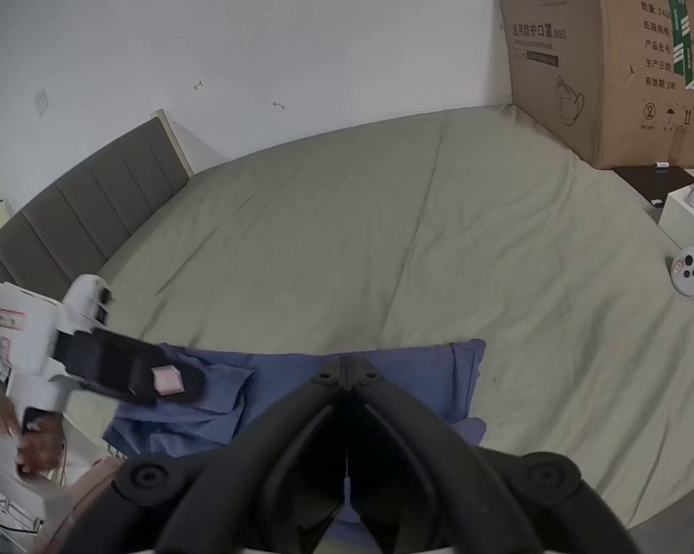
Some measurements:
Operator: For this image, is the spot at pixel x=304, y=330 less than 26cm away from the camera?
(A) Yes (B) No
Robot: (B)
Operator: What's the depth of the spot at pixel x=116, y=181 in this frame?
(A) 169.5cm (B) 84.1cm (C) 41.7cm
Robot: (B)
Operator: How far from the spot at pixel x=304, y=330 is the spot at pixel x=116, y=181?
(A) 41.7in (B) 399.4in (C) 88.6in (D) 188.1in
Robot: (A)
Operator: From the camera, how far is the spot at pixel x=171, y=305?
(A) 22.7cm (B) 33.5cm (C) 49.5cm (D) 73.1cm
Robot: (C)
